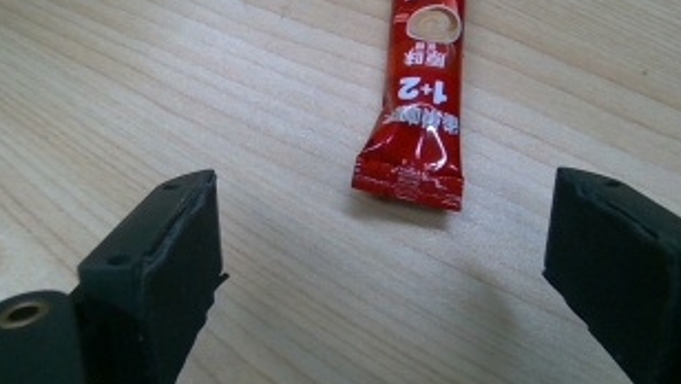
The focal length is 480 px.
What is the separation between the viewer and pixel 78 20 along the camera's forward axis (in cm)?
14.4

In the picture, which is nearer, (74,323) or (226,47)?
(74,323)

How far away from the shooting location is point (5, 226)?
0.386ft

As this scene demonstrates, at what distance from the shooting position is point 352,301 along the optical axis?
116 mm

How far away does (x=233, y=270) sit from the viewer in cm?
11.7

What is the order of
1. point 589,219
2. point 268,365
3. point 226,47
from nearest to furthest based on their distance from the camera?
point 589,219 → point 268,365 → point 226,47

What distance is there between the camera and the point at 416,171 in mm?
117

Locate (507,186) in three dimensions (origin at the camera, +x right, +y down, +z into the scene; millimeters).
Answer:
(45, -2, 129)

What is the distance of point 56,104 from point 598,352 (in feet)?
0.505

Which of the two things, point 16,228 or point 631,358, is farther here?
point 16,228

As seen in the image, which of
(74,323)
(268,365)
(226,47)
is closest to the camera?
(74,323)

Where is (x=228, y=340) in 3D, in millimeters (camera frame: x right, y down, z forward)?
(-25, 34, 111)

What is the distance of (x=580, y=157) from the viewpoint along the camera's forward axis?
0.438ft

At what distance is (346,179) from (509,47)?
2.71 inches

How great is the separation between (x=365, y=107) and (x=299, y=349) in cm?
6.8

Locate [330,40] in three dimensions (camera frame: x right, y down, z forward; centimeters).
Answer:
(-0.3, -4.7, 14.5)

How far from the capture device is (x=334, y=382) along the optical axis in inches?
4.29

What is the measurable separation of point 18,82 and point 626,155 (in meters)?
0.174

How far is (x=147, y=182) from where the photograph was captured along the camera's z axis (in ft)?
0.410

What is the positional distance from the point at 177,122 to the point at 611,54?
0.134 meters

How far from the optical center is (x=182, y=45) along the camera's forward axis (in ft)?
0.467

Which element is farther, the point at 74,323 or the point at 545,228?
the point at 545,228

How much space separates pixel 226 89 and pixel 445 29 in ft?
0.210
